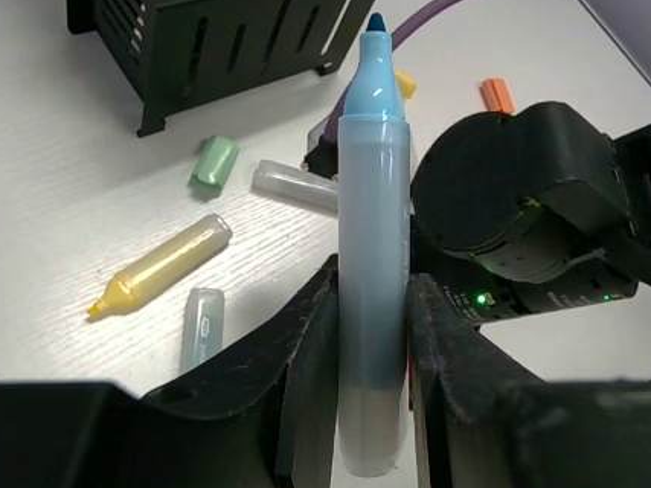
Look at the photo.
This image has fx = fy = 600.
**Question:** Would you mind estimating how wide the yellow highlighter near 145,278 is? Round it.
**Answer:** 1 inch

**Question:** Depth reading at the orange marker near 494,90? Round it.
**Answer:** 23 inches

**Question:** What is the true length of the yellow highlighter near 145,278, not its size in pixels? Round it.
**Answer:** 4 inches

**Question:** What is the distance between the camera and the yellow highlighter near 145,278? Round it.
**Answer:** 15 inches

